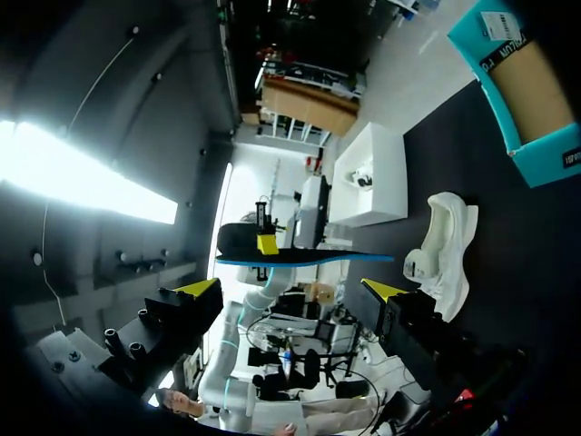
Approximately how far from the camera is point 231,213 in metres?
4.879

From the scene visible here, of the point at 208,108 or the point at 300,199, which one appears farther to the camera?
the point at 208,108

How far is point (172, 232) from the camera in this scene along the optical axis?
3.720m

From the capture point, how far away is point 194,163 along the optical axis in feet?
14.367

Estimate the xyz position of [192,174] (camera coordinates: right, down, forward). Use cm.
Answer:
(-253.7, -100.8, 440.9)

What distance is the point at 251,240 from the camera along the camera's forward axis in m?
0.334

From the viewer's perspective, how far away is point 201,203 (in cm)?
476.8

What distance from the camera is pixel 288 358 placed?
160.5cm

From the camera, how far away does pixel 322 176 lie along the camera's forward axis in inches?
72.10

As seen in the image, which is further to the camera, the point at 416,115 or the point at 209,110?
the point at 209,110

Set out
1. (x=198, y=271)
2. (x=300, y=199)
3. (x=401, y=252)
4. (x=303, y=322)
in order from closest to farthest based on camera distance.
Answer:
(x=401, y=252)
(x=303, y=322)
(x=300, y=199)
(x=198, y=271)

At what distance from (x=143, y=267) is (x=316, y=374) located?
122.47 inches

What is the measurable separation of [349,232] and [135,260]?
3.465 m

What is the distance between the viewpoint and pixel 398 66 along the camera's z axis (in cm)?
160.9

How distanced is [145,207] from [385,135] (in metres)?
2.094

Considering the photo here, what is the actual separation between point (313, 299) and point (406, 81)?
337.9cm

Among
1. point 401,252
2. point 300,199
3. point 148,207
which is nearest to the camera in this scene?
point 401,252

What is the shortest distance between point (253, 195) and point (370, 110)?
139.56 inches

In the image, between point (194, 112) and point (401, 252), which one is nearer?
point (401, 252)

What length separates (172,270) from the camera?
10.888ft

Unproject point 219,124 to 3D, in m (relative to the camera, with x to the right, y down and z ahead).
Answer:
(-1.979, -2.433, 4.586)

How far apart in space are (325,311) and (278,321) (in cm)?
66.7

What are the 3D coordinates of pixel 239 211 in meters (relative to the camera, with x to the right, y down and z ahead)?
(-1.375, -0.078, 4.904)
